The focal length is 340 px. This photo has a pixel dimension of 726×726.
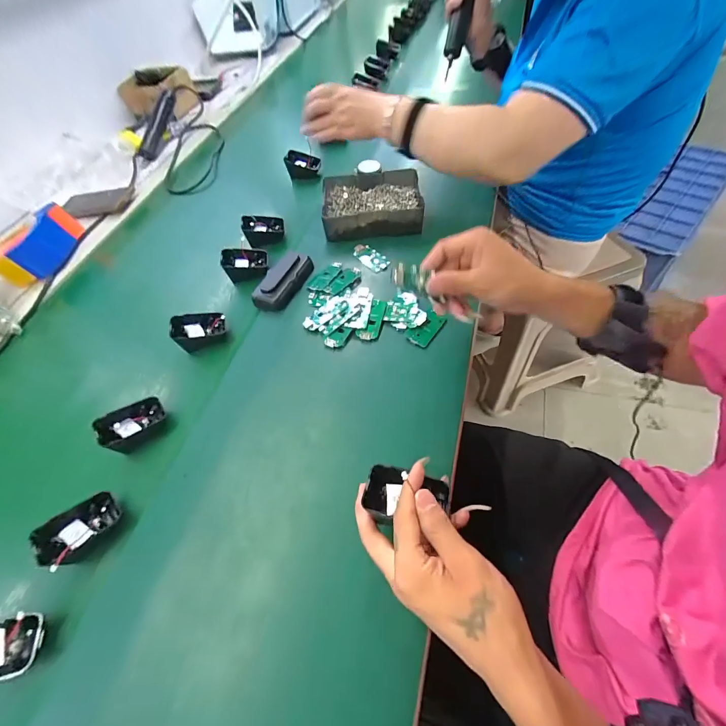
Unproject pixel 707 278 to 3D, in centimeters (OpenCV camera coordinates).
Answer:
(159.3, -39.0, 158.4)

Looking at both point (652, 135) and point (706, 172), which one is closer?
point (652, 135)

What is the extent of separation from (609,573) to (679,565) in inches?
2.36

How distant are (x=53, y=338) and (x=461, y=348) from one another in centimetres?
72.0

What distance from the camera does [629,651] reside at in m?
0.330

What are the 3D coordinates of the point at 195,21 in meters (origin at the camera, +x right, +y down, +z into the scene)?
(-0.569, -1.159, 1.163)

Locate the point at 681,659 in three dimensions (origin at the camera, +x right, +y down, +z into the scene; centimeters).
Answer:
(26.5, 24.7, 28.6)

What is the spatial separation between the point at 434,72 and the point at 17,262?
46.87 inches

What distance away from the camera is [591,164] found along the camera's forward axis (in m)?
0.555

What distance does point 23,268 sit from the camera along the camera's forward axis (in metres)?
0.586

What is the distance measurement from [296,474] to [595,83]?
617 millimetres

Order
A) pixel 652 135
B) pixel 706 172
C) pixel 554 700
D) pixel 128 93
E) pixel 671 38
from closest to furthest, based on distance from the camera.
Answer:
pixel 554 700 < pixel 671 38 < pixel 652 135 < pixel 128 93 < pixel 706 172

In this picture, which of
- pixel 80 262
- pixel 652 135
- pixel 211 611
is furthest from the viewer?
pixel 80 262

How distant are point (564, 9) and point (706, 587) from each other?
0.666 metres

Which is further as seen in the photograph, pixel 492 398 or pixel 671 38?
pixel 492 398

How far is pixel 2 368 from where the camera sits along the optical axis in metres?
0.552

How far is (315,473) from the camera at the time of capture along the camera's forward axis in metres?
0.365

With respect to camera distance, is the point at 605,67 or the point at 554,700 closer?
the point at 554,700

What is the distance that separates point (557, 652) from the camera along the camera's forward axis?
1.209ft

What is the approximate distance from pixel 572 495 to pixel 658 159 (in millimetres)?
555

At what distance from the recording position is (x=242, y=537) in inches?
13.15

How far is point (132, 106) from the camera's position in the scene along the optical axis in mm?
975

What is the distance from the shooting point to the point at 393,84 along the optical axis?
1.011 meters
